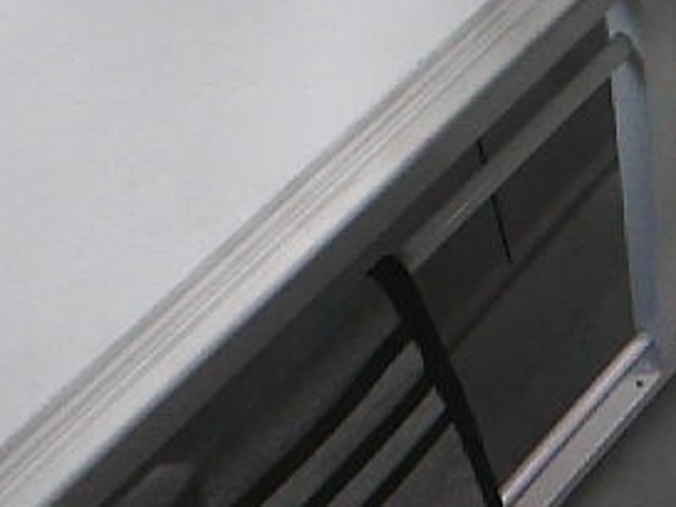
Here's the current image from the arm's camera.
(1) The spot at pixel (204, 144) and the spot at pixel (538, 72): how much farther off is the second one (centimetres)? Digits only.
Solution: 8
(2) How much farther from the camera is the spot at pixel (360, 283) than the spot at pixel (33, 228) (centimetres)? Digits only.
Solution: 13
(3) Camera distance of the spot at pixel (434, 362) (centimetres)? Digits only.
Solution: 49
